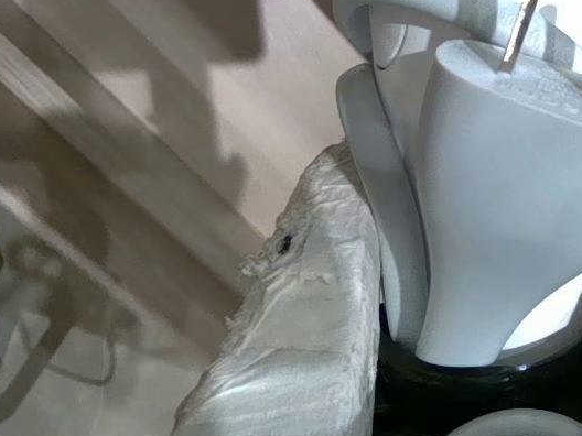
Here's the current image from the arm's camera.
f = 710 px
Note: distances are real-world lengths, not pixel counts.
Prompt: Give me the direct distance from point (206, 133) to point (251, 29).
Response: Close to 8.0 cm.

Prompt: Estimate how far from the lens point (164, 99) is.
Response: Depth: 52.0 cm.

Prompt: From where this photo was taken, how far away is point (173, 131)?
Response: Depth: 52.4 cm.

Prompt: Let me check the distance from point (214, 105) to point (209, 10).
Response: 6.4 cm or so.

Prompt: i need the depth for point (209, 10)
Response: About 50.8 cm.

